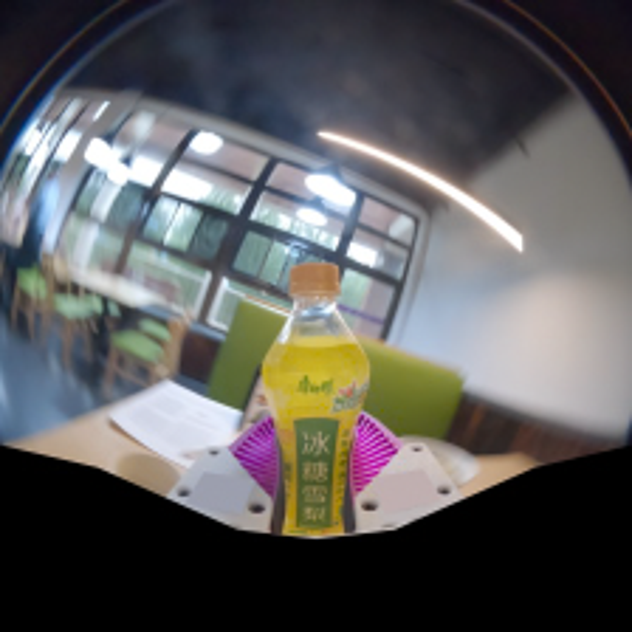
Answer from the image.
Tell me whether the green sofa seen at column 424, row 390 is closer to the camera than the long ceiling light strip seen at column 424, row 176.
no

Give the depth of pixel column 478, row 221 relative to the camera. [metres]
approximately 1.755 metres

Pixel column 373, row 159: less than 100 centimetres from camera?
no

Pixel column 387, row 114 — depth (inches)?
approximately 68.1 inches

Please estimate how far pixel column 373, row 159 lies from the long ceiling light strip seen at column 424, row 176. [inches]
approximately 77.5 inches

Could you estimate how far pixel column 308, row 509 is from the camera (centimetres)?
approximately 9.7 centimetres

